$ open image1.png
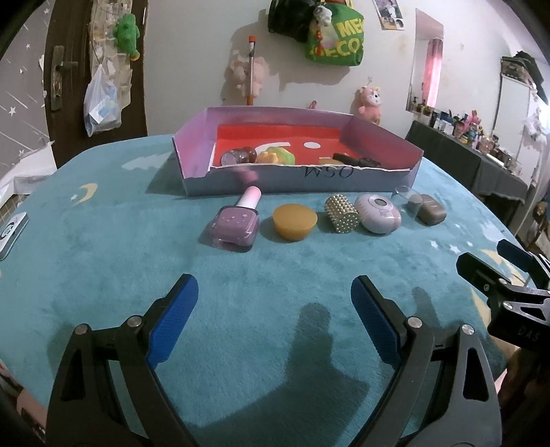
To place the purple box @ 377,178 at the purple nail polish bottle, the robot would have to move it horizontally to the left in the image.
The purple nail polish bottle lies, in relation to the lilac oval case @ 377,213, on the left side of it in the image.
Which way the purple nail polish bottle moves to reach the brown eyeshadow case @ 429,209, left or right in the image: right.
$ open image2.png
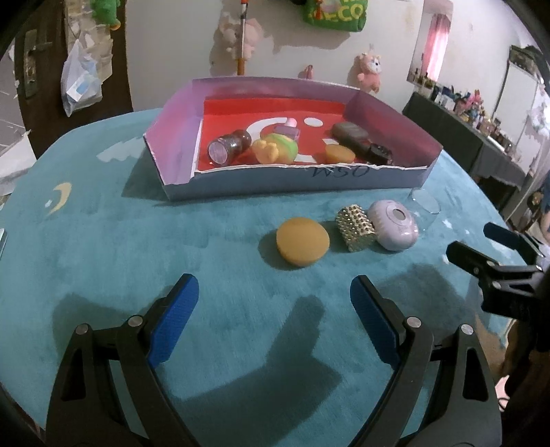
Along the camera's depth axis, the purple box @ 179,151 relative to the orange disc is farther.
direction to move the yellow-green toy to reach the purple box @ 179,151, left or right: left
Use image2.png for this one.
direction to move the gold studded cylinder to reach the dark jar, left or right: left
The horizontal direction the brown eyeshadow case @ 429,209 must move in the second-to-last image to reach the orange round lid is left.
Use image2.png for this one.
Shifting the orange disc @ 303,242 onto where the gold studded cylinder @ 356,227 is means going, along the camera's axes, 42 mm to the right, 10 mm up and 7 mm forward.
